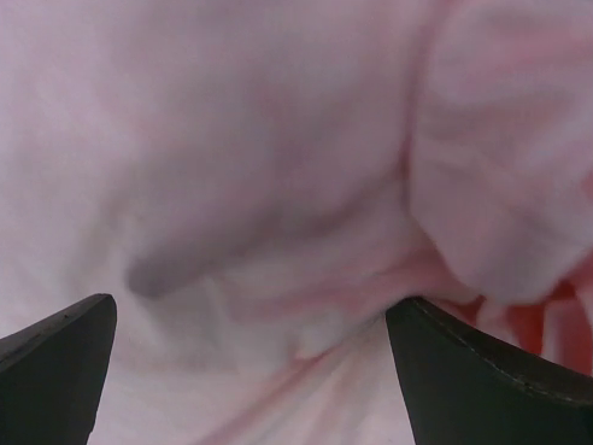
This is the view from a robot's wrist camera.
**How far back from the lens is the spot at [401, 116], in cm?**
About 12.6 centimetres from the camera.

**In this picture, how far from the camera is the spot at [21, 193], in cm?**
15.1 centimetres.

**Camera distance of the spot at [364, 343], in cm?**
The depth is 16.0 centimetres.

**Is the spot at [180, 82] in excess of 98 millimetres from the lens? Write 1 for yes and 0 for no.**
1

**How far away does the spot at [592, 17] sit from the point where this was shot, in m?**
0.107 metres from the camera.

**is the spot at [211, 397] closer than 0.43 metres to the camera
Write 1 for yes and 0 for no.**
1

